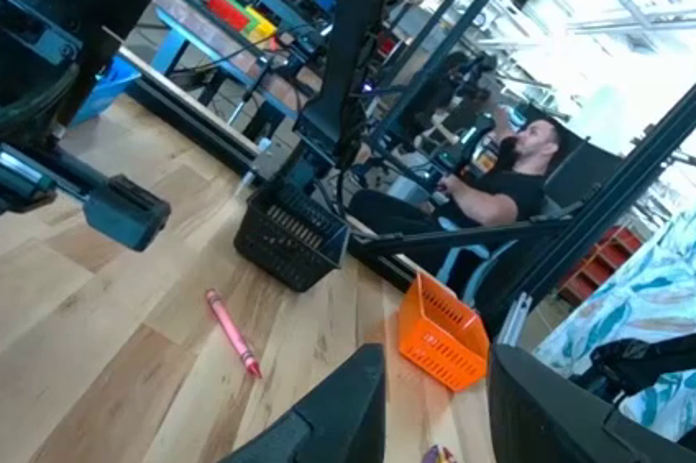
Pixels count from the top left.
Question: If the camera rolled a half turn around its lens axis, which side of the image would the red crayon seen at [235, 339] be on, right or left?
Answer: Right.

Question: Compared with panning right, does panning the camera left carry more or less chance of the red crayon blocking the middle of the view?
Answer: More.

